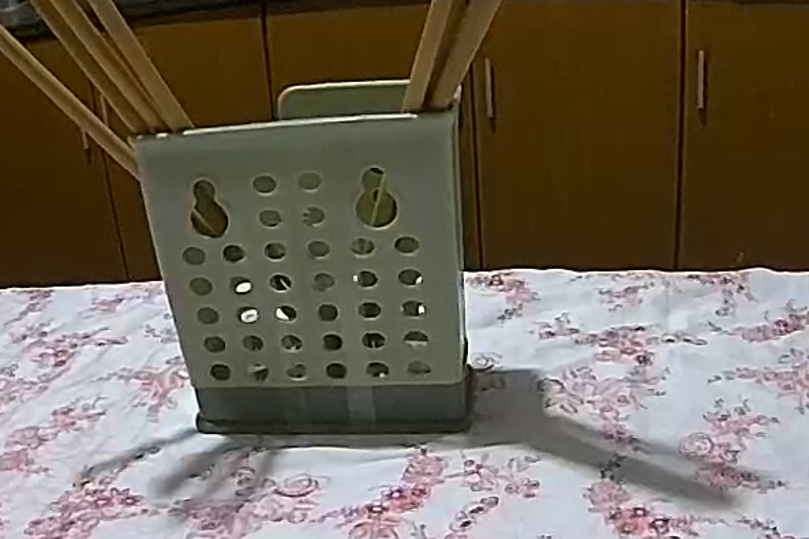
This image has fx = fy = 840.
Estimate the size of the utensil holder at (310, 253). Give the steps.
Actual size ≈ 15.6 cm
Opposite edges: (293, 86), (312, 433)
Size in pixels = sqrt((312 - 293)^2 + (433 - 86)^2) = 348 px
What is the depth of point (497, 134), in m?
1.496
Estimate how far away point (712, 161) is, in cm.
150.5
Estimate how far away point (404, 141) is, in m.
0.304
